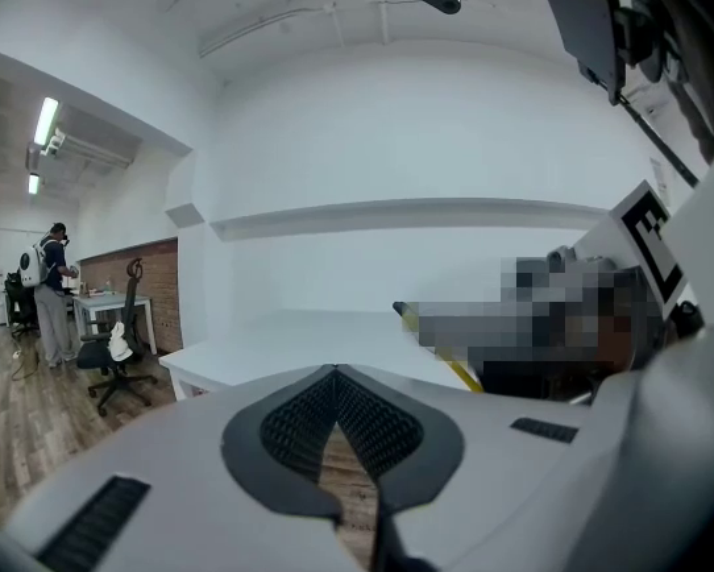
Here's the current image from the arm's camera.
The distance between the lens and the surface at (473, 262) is 123.3 centimeters.
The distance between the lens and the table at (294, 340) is 81.0 centimeters.
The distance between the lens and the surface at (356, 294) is 136.3 centimeters.
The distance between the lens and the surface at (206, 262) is 132.0 centimeters.
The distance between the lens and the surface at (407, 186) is 110.4 centimeters.
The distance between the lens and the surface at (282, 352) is 68.8 centimeters.
